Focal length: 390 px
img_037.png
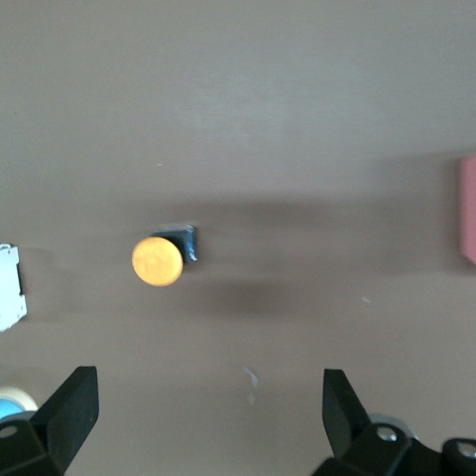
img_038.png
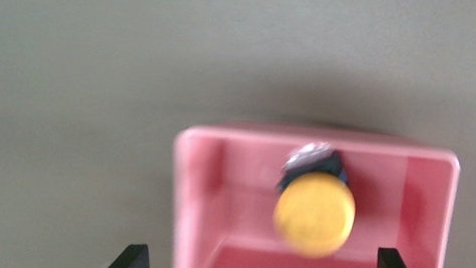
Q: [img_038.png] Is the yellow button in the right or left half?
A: right
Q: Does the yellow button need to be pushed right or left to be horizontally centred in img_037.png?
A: right
